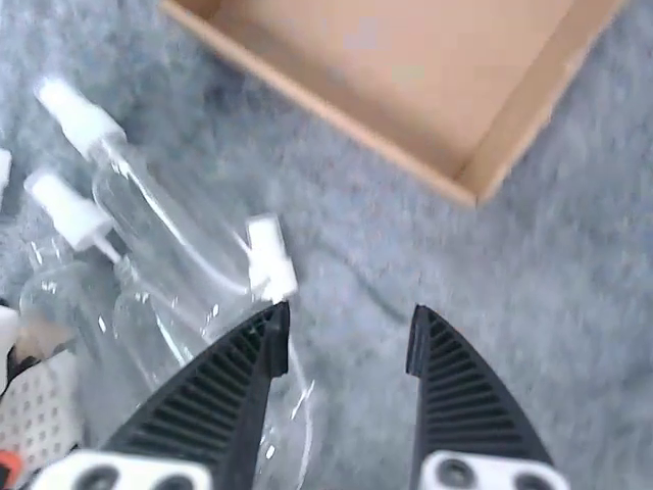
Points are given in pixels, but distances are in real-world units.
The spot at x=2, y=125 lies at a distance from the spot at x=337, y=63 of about 17 cm.
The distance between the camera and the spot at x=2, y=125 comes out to 24 cm.
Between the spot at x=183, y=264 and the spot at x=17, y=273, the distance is 9 cm.
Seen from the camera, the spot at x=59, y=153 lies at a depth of 24 cm.
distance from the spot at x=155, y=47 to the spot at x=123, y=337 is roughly 15 cm
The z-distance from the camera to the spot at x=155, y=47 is 23 cm.
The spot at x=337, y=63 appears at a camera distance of 23 cm.
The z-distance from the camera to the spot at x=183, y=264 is 25 cm.
